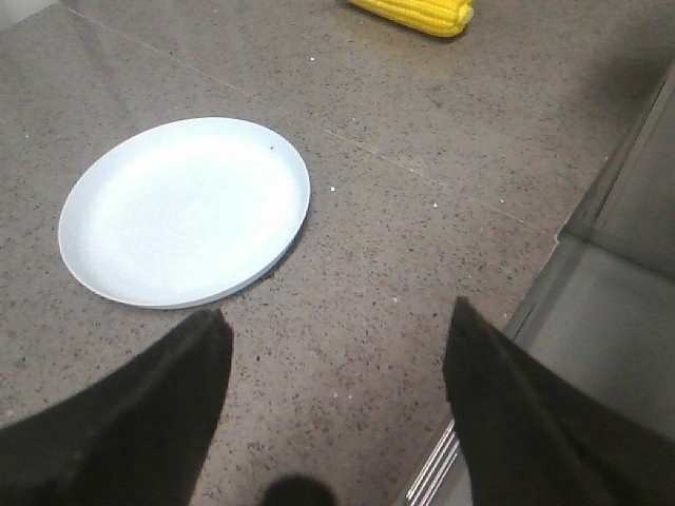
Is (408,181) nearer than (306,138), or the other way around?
(408,181)

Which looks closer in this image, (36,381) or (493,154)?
(36,381)

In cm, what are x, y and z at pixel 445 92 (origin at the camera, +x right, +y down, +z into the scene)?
(9.8, -12.6, 47.4)

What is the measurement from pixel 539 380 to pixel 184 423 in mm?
63

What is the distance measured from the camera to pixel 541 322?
48.79 inches

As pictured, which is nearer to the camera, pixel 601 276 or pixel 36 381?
pixel 36 381

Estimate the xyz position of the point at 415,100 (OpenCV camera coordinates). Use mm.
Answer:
(69, -117, 470)

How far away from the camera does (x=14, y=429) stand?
0.069 m

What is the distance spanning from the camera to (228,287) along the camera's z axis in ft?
1.126

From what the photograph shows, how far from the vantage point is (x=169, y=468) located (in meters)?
0.090

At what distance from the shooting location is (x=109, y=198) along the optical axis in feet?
1.349

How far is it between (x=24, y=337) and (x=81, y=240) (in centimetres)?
7.5

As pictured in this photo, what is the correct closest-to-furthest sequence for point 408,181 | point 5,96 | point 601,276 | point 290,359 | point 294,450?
1. point 294,450
2. point 290,359
3. point 408,181
4. point 5,96
5. point 601,276

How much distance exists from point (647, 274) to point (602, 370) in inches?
11.95

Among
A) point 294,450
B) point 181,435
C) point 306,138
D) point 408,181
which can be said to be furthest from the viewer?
point 306,138

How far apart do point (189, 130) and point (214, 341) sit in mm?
364

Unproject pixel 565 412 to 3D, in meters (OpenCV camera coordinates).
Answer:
(0.033, 0.027, 0.077)

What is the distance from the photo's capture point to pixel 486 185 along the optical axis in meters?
0.401

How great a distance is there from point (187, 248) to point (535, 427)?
1.086 feet

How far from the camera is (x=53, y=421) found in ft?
0.234

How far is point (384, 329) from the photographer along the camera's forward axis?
0.330 meters

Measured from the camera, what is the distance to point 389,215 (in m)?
0.388

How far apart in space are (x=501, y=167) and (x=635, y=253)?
3.364 feet
